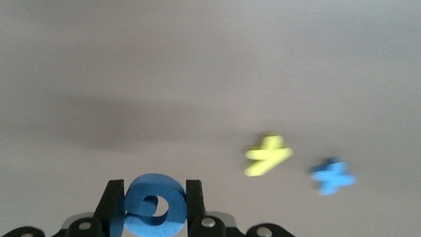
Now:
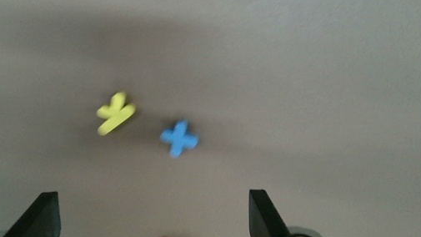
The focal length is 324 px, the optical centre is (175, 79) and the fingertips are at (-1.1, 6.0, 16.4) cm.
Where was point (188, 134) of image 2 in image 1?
[343, 172]
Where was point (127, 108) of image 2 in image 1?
[284, 150]
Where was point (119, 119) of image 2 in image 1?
[276, 161]
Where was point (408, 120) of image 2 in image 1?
out of view
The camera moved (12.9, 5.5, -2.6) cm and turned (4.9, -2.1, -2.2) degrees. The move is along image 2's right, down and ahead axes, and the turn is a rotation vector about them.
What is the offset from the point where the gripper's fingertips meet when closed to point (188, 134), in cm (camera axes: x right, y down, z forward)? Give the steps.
In image 1: (343, 172)
Lens distortion: small
Corrected for the turn = (343, 172) rotated by (-4.9, 2.1, 2.2) degrees = (359, 212)
Disparity in x = 359 − 188 = 171 px
Pixels from centre = 359 − 175 = 184 px
Depth = (focal length × move right − pixels from centre × move ahead) ÷ disparity = (324 × 12.9 − 184 × (-2.6)) ÷ 171 = (4179.6 − (-478.4)) ÷ 171 = 4658 ÷ 171 = 27.2 cm
Right of the camera = (x − centre x) × depth ÷ focal length = (188 − 175) × 27.2 ÷ 324 = 1.1 cm
Down from the camera = (y − centre y) × depth ÷ focal length = (134 − 79) × 27.2 ÷ 324 = 4.6 cm
Offset = (right, down, depth) − fingertips = (1.1, 4.6, 27.2) − (-1.1, 6.0, 16.4) = (2.2, -1.4, 10.8) cm
Between the fingers? no
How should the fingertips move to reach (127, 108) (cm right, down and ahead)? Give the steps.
In image 1: (284, 150)
Lens distortion: small
Corrected for the turn = (284, 150) rotated by (-4.9, 2.1, 2.2) degrees = (297, 185)
Disparity in x = 297 − 127 = 170 px
Pixels from centre = 297 − 175 = 122 px
Depth = (focal length × move right − pixels from centre × move ahead) ÷ disparity = (324 × 12.9 − 122 × (-2.6)) ÷ 170 = (4179.6 − (-317.2)) ÷ 170 = 4496.8 ÷ 170 = 26.5 cm
Right of the camera = (x − centre x) × depth ÷ focal length = (127 − 175) × 26.5 ÷ 324 = -3.9 cm
Down from the camera = (y − centre y) × depth ÷ focal length = (108 − 79) × 26.5 ÷ 324 = 2.4 cm
Offset = (right, down, depth) − fingertips = (-3.9, 2.4, 26.5) − (-1.1, 6.0, 16.4) = (-2.8, -3.6, 10.1) cm
Between the fingers? no
